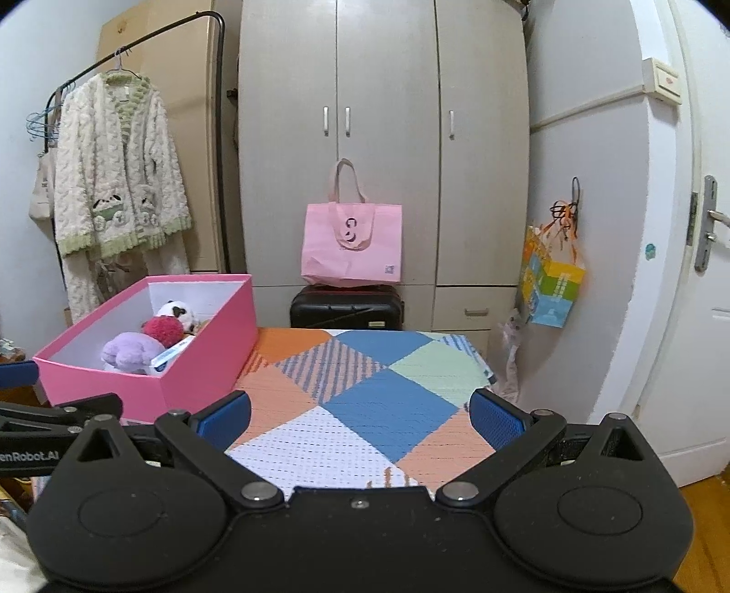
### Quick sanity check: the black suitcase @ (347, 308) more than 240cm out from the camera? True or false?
false

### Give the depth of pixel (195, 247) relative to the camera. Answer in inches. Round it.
Its depth is about 52in.

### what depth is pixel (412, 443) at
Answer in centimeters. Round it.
Estimated at 34cm.

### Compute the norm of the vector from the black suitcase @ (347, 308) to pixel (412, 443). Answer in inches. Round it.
Estimated: 29in.

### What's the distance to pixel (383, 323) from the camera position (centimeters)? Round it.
Roughly 106cm.

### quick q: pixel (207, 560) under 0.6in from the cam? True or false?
false

